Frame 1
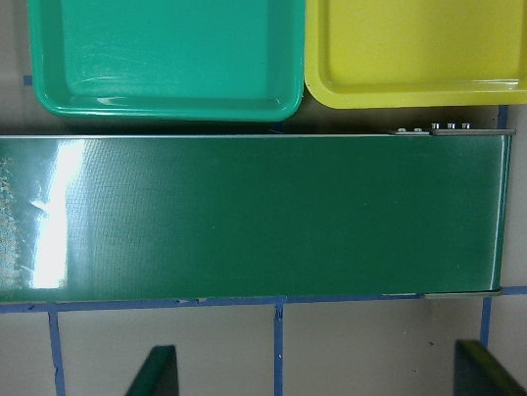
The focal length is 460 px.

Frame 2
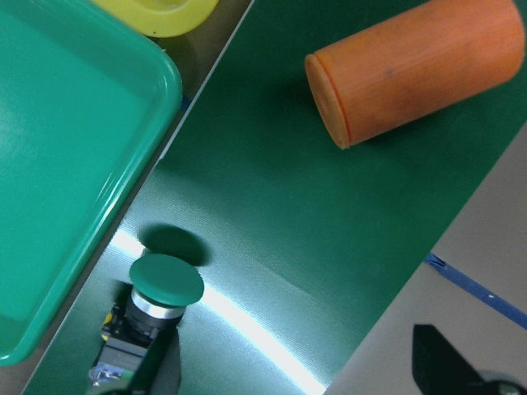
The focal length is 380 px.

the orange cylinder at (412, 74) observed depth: 15.2 cm.
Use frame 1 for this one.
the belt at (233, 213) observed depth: 41.1 cm.
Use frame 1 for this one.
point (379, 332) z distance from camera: 51.0 cm.
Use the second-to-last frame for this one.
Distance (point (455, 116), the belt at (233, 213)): 25.2 cm.
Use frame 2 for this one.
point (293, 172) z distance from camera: 20.1 cm.
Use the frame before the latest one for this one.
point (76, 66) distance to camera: 44.2 cm.
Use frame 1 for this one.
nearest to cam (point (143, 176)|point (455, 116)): Point (143, 176).
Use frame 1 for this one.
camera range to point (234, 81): 44.7 cm.
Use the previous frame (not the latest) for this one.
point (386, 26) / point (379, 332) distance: 32.7 cm.
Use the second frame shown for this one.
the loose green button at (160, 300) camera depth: 18.9 cm.
